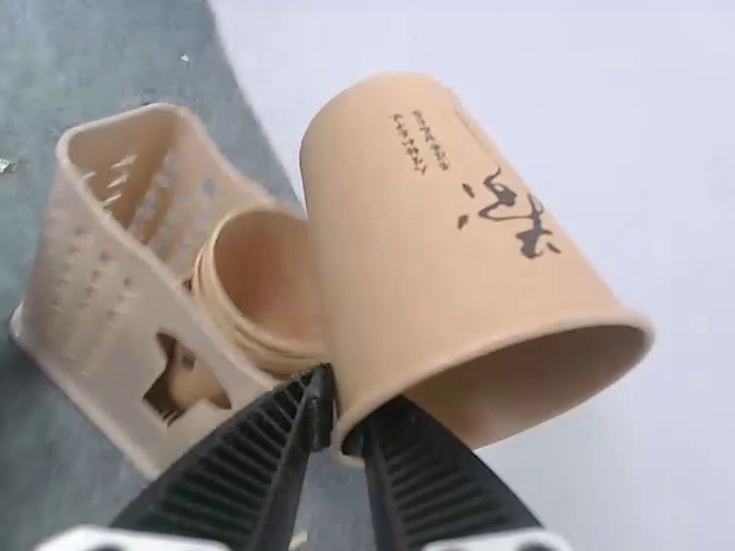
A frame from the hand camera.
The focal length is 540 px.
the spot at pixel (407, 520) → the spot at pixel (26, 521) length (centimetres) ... 30.6
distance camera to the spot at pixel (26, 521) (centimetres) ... 29.7
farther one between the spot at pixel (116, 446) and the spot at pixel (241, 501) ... spot at pixel (116, 446)
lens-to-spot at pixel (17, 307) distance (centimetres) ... 34.8
